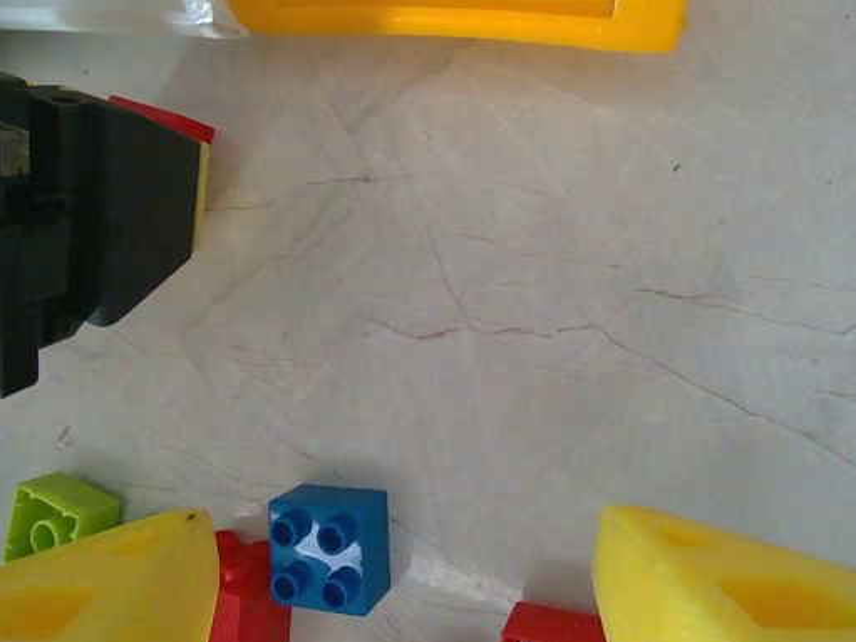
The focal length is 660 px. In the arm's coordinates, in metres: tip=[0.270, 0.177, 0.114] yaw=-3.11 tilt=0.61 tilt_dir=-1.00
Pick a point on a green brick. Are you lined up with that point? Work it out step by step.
Green brick: at (59, 508)
Going straight down, the gripper lands at: (525, 432)
Offset right in the image ≈ -0.156 m
Offset up in the image ≈ -0.029 m
Image right, in the arm's axes = (cos(yaw), sin(yaw)) = (cos(-3.11), sin(-3.11)) = (-1.000, -0.032)
Image up, in the arm's axes = (-sin(yaw), cos(yaw)) = (0.032, -1.000)
Move = offset right × image right + offset up × image up = -0.156 × (-1.000, -0.032) + (-0.029) × (0.032, -1.000) = (0.155, 0.034) m
New position = tip + move = (0.270, 0.177) + (0.155, 0.034) = (0.425, 0.211) m
Distance to move = √(0.155² + 0.034²) = 0.159 m
Lined up (within 0.02 m)? 0.159 ≥ 0.02, so no
